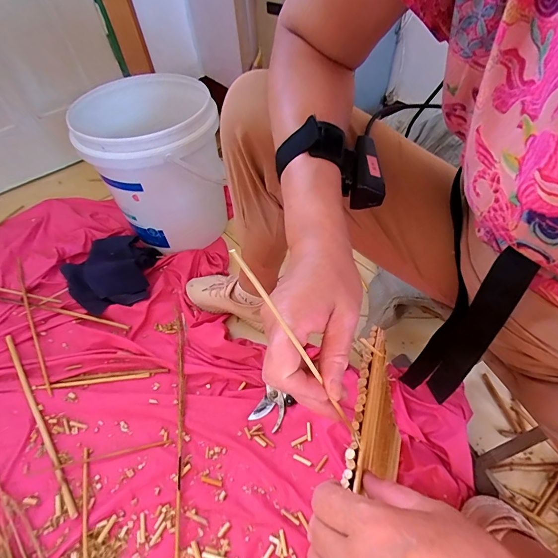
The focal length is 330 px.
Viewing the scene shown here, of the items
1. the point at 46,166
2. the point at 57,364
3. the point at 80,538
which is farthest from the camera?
the point at 46,166

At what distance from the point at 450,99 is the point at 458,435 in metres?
0.499

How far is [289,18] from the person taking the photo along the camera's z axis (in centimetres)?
30.0

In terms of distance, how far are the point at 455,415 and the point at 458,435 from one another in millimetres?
29

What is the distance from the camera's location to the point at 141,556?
0.487 meters

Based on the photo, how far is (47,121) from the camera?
2.991 ft

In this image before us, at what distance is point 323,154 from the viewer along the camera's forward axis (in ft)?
0.938

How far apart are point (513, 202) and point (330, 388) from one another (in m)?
0.168

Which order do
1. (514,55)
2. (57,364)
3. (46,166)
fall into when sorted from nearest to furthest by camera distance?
1. (514,55)
2. (57,364)
3. (46,166)

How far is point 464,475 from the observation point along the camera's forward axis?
20.35 inches

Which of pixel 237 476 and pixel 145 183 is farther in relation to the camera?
pixel 145 183

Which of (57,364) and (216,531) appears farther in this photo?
(57,364)

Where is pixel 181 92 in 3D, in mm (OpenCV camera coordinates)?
(-216, -415, 737)

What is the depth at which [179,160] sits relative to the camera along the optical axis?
62.2cm

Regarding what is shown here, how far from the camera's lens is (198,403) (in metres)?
0.611

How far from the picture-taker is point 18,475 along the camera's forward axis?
0.554m

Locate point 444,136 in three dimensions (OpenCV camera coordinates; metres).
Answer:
(0.389, -0.334, 0.779)

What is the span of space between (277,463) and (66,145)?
1.060 m

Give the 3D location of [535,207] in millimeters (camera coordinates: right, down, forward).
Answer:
(152, -42, 196)

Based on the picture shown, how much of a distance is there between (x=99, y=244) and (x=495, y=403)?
89.2 centimetres

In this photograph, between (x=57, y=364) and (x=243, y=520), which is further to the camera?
(x=57, y=364)

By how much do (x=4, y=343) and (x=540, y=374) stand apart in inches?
36.02

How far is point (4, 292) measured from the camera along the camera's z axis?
776 millimetres
